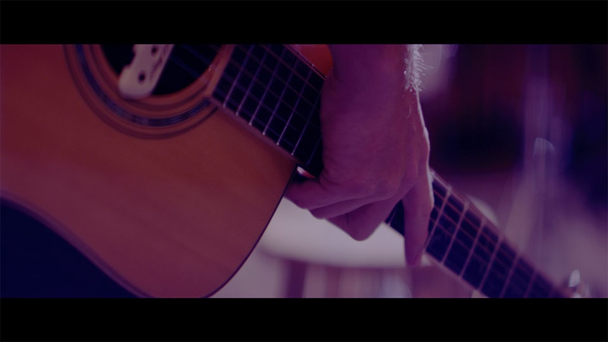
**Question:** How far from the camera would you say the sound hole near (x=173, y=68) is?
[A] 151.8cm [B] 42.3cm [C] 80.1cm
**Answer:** B

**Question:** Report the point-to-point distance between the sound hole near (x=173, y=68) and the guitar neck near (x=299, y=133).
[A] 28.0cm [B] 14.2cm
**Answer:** B

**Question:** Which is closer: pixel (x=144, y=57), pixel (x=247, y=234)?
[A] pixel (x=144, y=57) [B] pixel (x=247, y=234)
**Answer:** A

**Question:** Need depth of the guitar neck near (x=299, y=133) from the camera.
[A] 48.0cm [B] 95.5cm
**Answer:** A

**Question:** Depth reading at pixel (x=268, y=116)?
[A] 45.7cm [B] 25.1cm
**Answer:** A

